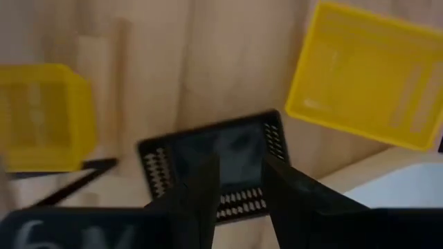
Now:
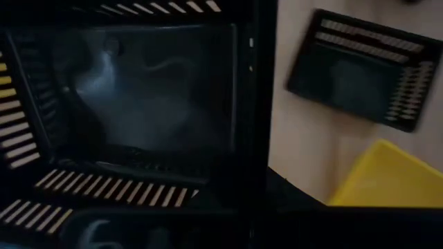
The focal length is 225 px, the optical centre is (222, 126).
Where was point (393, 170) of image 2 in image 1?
[361, 20]
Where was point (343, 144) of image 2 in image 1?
out of view
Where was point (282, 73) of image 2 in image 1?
out of view
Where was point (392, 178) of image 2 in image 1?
[358, 32]
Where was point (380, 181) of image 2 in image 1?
[345, 35]
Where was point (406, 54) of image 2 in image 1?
out of view
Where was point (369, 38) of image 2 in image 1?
out of view
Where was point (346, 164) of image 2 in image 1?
[312, 14]
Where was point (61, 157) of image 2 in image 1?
out of view
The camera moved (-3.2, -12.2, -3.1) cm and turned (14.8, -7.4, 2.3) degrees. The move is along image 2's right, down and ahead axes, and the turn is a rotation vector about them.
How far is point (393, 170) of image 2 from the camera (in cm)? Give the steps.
Same point in image 1: (361, 20)
Lens distortion: small
Without the rotation = (361, 20) rotated by (-14.8, 7.4, -2.3) degrees = (386, 73)
Parallax in y = 73 − 170 = -97 px
Pixels from centre = 73 − 126 = -53 px
Depth = (focal length × move down − pixels from centre × move ahead) / parallax = (225 × (-12.2) − (-53) × (-3.1)) / (-97) = (-2745 − 164.3) / (-97) = -2909.3 / (-97) = 30.0 cm
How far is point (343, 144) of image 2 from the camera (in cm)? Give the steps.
Same point in image 1: out of view, so can't triangulate
Estimated depth ≈ 31.1 cm
